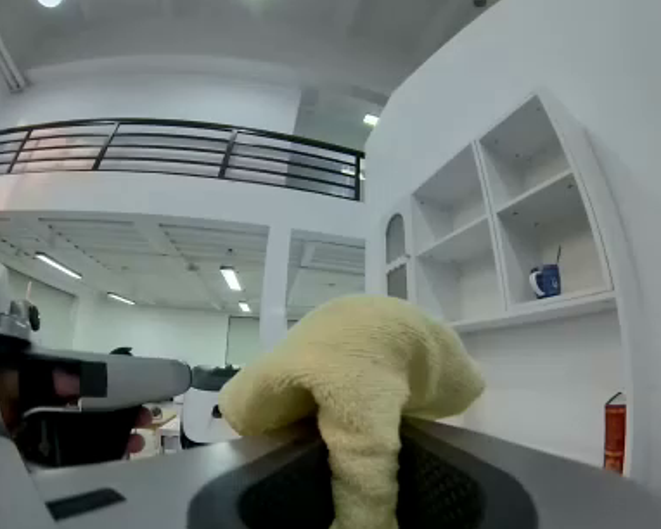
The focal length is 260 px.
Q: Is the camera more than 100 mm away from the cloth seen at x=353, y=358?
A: no
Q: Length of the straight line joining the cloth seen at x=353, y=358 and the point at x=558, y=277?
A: Approximately 720 mm.
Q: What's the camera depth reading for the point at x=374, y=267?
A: It's 2252 mm away.
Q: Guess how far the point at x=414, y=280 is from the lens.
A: About 1021 mm from the camera.
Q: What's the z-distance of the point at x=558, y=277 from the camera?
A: Looks like 518 mm.
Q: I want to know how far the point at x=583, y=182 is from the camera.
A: Roughly 429 mm from the viewpoint.
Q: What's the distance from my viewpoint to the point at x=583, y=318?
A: Close to 554 mm.
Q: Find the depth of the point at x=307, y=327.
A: It's roughly 96 mm from the lens.
